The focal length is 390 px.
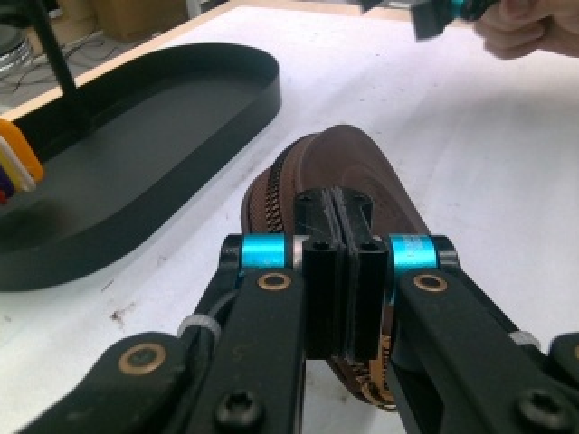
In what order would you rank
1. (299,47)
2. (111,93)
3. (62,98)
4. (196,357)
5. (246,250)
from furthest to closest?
(299,47)
(111,93)
(62,98)
(246,250)
(196,357)

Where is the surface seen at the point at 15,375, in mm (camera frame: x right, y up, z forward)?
(-127, -73, 182)

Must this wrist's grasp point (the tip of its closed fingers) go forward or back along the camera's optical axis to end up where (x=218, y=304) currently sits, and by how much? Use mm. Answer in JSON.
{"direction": "back", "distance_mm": 36}

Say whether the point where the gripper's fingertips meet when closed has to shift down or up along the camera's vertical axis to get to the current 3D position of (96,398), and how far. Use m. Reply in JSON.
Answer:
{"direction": "down", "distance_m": 0.016}

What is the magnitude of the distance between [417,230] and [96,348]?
0.161 metres

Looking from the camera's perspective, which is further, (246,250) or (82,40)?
(82,40)

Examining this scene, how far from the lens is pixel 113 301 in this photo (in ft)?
0.686

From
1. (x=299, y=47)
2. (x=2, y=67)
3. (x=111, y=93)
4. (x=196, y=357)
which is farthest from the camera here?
(x=2, y=67)

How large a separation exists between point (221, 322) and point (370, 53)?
0.421m

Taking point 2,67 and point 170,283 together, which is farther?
point 2,67

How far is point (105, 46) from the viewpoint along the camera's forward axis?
2376mm

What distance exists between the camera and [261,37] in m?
0.490

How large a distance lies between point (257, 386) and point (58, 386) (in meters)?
0.168

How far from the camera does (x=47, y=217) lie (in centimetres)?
26.0

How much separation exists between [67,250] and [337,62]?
0.325 metres

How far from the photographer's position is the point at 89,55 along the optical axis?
2.271m

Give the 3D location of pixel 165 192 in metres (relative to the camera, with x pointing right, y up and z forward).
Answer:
(-0.076, 0.015, 0.242)

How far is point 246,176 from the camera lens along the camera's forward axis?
0.920 feet

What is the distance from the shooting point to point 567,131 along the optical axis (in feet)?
0.973

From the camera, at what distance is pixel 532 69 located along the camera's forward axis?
37.7cm

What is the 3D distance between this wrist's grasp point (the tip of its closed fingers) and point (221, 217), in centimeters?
14.8

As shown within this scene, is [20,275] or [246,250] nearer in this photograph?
[246,250]

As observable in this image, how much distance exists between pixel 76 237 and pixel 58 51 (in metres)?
0.176

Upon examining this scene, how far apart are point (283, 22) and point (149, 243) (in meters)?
0.405

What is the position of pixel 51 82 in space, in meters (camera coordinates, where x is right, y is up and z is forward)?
(-1.214, 0.689, 2.008)

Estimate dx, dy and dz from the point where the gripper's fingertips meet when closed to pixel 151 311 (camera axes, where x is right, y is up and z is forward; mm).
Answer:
(-82, -41, 89)

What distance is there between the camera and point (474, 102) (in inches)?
13.28
